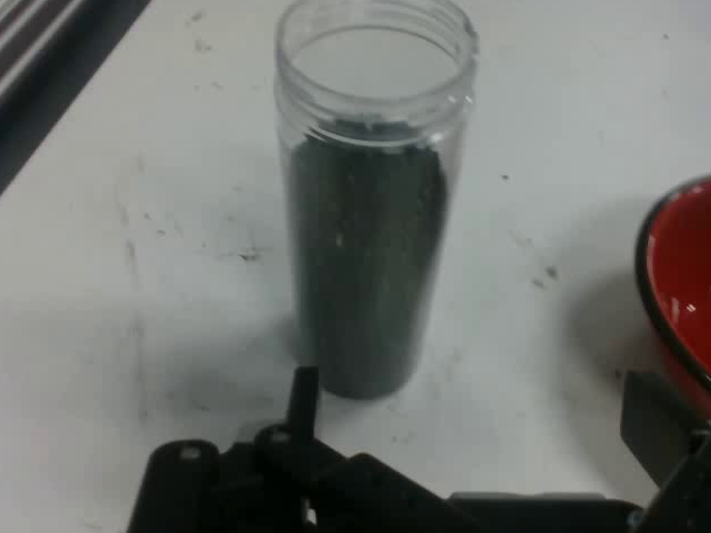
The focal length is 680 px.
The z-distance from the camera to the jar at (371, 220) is 22 cm.
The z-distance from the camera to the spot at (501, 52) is 50 cm.
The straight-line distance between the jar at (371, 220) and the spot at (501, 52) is 33 cm.
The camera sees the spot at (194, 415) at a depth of 32 cm.
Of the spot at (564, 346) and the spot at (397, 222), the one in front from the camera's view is the spot at (397, 222).
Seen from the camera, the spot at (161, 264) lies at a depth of 37 cm.
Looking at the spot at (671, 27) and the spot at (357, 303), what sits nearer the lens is the spot at (357, 303).
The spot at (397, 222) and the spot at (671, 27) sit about 41 cm from each other.
